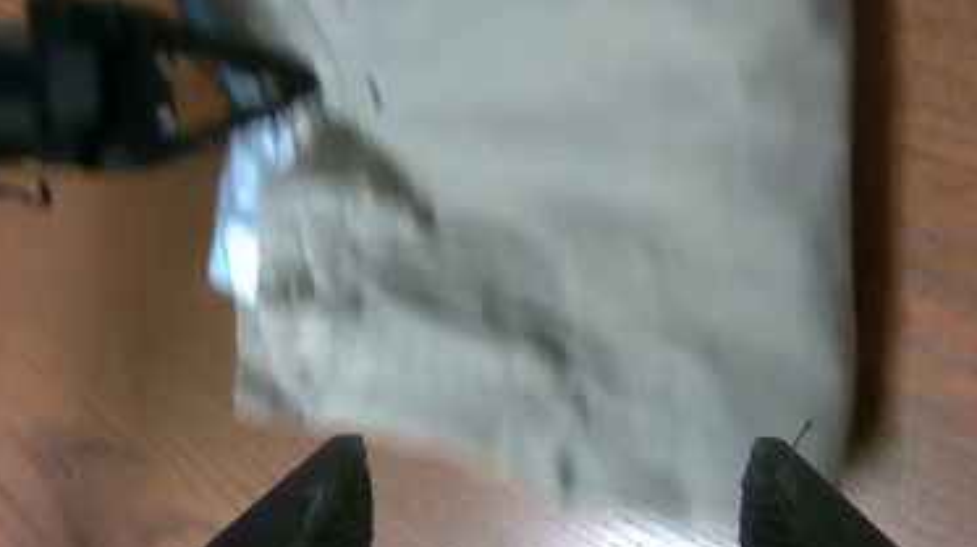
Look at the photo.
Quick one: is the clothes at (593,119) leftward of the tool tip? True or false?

False

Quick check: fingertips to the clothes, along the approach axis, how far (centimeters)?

23.5 cm

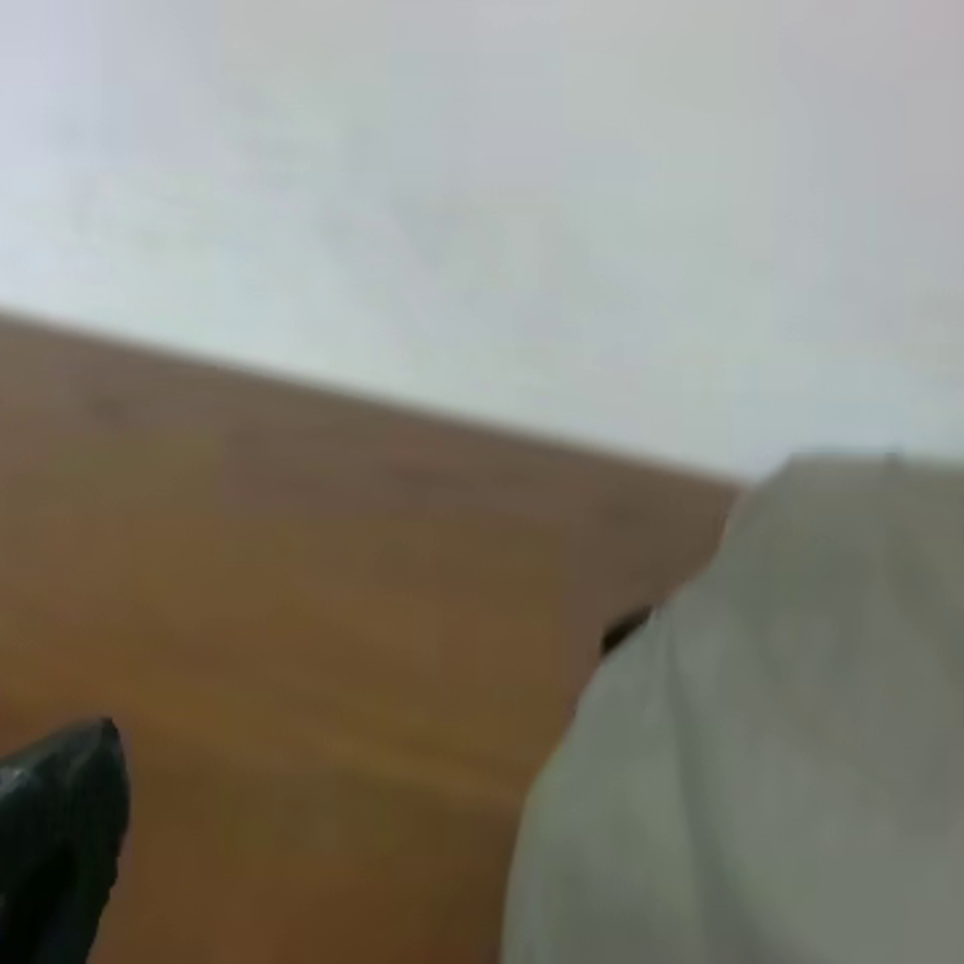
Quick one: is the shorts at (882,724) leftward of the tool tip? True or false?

False

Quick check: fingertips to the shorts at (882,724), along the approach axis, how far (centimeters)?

20.4 cm

